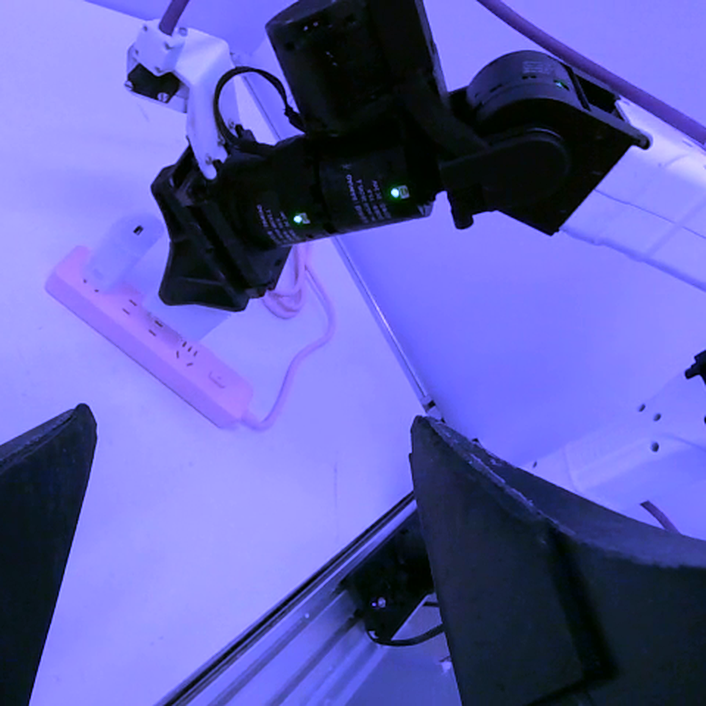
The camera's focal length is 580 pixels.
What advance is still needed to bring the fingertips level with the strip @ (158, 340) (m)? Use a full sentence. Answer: The forward distance from the fingertips along the gripper's pointing direction to the strip @ (158, 340) is 0.240 metres.
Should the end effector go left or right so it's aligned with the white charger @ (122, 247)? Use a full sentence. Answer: In the photo, the white charger @ (122, 247) is found to the left of the gripper.
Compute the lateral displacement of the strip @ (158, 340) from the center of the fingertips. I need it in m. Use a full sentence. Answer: The lateral shift required before the jaws line up with the strip @ (158, 340) is 0.096 metres left.
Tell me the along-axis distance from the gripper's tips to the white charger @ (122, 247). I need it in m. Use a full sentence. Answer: Projected onto the approach axis, the distance from the fingertips to the white charger @ (122, 247) comes to 0.259 metres.
